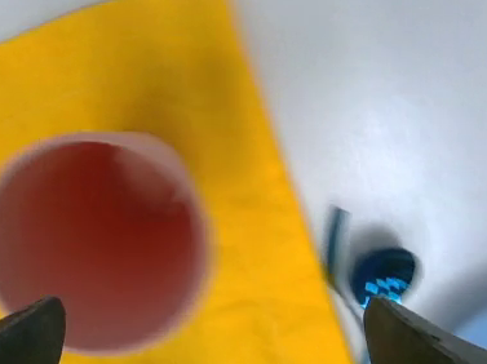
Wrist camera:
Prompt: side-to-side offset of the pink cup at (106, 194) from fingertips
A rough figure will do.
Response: Should be 7 cm to the left.

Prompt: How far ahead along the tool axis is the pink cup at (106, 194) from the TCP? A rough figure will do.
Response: Roughly 13 cm ahead of the tips.

